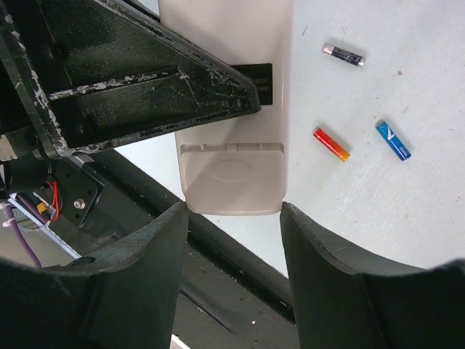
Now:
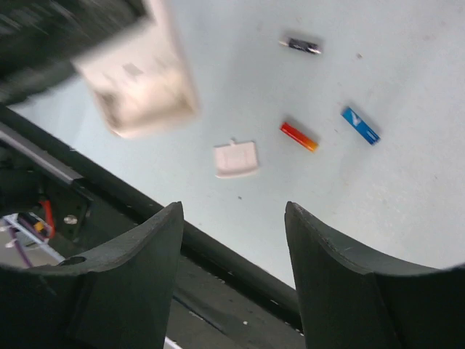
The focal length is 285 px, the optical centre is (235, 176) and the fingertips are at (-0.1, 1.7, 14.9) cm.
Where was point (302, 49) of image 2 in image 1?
[345, 58]
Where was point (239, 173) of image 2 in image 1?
[265, 174]
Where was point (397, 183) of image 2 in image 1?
[421, 200]
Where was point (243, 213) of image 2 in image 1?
[263, 213]
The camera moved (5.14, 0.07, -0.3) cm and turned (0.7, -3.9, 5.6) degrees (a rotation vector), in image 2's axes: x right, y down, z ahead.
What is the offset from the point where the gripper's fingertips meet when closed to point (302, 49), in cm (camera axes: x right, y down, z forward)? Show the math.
Same point in image 1: (345, 58)
Lens distortion: small
With the camera's turn undone = (345, 58) rotated by (-0.7, 3.9, -5.6) degrees = (355, 48)
Parallax in x = 355 − 302 = 53 px
Pixels from centre = 355 − 235 = 120 px
Depth = (focal length × move right − pixels from centre × move ahead) / parallax = (285 × 5.14 − 120 × (-0.3)) / 53 = (1464.9 − (-36)) / 53 = 1500.9 / 53 = 28.3 cm
Right of the camera ≈ 6.7 cm
Down from the camera ≈ -12.8 cm
Offset = (right, down, depth) − fingertips = (6.7, -12.8, 28.3) − (-0.1, 1.7, 14.9) = (6.8, -14.5, 13.4) cm
Would the fingertips close on that exact spot? no
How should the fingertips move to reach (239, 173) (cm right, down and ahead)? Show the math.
Same point in image 1: (265, 174)
Lens distortion: small
With the camera's turn undone = (265, 174) rotated by (-0.7, 3.9, -5.6) degrees = (285, 174)
Parallax in x = 285 − 239 = 46 px
Pixels from centre = 285 − 235 = 50 px
Depth = (focal length × move right − pixels from centre × move ahead) / parallax = (285 × 5.14 − 50 × (-0.3)) / 46 = (1464.9 − (-15)) / 46 = 1479.9 / 46 = 32.2 cm
Right of the camera = (x − centre x) × depth / focal length = (239 − 235) × 32.2 / 285 = 0.5 cm
Down from the camera = (y − centre y) × depth / focal length = (173 − 176) × 32.2 / 285 = -0.3 cm
Offset = (right, down, depth) − fingertips = (0.5, -0.3, 32.2) − (-0.1, 1.7, 14.9) = (0.6, -2.0, 17.3) cm
Would the fingertips close on that exact spot? no
